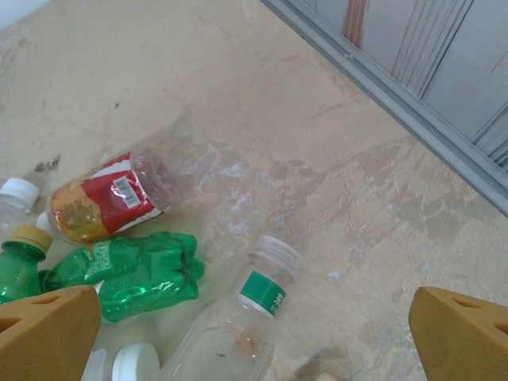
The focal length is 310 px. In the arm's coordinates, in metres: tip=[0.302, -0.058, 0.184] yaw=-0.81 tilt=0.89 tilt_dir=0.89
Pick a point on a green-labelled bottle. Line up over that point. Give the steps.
Green-labelled bottle: pixel (239, 325)
Spot straight below the gripper: (289, 316)
Gap right in the picture ≈ -0.030 m
Gap up in the picture ≈ -0.007 m
Picture right, in the arm's axes = (cos(yaw), sin(yaw)) = (cos(-0.81), sin(-0.81)) = (0.689, -0.724)
Picture up, in the arm's axes = (-sin(yaw), cos(yaw)) = (0.724, 0.689)
Move = gap right · picture right + gap up · picture up = -0.030 · (0.689, -0.724) + (-0.007) · (0.724, 0.689) = (-0.026, 0.017) m
Target = tip + move = (0.302, -0.058) + (-0.026, 0.017) = (0.276, -0.041) m
Length of the move = √((-0.026)² + 0.017²) = 0.031 m
Lined up already (within 0.02 m)? 0.031 ≥ 0.02, so no
